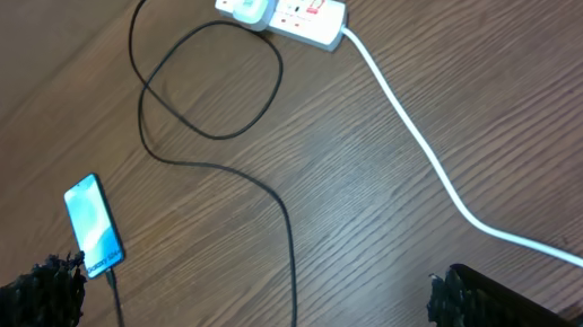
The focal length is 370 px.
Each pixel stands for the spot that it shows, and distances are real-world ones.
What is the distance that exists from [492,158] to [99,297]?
1.909 ft

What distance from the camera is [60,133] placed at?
63.8 cm

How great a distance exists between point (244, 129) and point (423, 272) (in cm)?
29.6

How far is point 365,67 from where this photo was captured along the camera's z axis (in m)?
0.495

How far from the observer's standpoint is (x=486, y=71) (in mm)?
452

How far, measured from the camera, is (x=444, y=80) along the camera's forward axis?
464 mm

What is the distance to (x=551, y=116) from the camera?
0.425 m

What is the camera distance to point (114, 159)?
59.2 centimetres

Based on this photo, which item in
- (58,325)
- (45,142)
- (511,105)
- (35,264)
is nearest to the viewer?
(58,325)

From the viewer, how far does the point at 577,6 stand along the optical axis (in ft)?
1.426

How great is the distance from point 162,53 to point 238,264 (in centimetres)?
36.9

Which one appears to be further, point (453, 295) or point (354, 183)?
point (354, 183)

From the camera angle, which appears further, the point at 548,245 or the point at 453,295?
the point at 548,245

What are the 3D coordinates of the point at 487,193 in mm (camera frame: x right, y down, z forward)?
(221, 33, 432)

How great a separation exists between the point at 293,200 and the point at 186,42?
0.319 meters

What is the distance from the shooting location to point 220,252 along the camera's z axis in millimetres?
512

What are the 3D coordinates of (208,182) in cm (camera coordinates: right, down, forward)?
(-12.3, 2.7, 53.5)

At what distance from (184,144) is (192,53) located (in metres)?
0.153

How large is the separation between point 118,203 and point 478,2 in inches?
23.21

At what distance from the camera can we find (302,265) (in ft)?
1.569

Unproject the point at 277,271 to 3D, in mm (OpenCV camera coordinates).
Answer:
(-19, 141, 486)

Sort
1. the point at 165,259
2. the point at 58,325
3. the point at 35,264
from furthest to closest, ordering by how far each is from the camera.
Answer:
the point at 35,264 → the point at 165,259 → the point at 58,325

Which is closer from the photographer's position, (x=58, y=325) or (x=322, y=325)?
(x=58, y=325)
